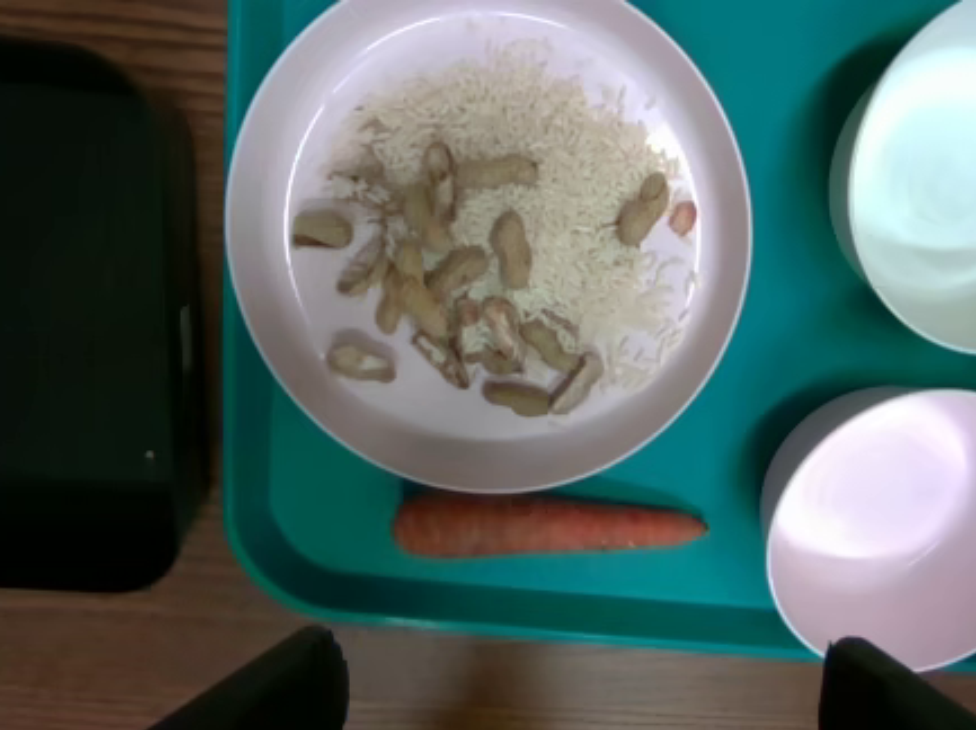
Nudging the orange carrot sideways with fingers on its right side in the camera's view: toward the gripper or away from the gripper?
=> Away from the gripper
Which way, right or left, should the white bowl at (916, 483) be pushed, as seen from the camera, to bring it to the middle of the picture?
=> Left
